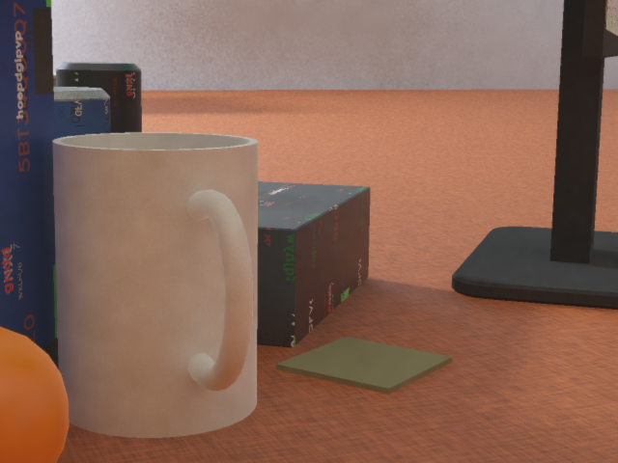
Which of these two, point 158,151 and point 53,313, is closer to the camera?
point 158,151

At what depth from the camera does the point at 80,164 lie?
392 millimetres

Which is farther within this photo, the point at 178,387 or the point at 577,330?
the point at 577,330

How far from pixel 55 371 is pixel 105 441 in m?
0.07

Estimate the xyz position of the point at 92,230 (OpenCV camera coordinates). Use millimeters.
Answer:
(-80, -1, 393)

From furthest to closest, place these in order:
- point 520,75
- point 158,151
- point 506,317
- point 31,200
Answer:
point 520,75 → point 506,317 → point 31,200 → point 158,151

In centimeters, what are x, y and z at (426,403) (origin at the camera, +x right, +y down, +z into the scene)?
(4.9, 7.2, 44.5)

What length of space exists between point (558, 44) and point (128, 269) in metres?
3.90

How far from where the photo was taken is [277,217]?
54.9cm

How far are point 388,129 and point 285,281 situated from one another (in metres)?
1.45

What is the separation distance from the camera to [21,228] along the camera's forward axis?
16.28 inches

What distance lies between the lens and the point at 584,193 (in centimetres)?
68.5

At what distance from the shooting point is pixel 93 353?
1.317 feet

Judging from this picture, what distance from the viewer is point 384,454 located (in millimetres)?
389

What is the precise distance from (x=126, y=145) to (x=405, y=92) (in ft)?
10.65

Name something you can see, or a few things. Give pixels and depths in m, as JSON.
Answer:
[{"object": "tile", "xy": [365, 365], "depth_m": 0.489}]

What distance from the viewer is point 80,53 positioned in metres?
3.41

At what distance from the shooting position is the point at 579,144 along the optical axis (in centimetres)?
68.1
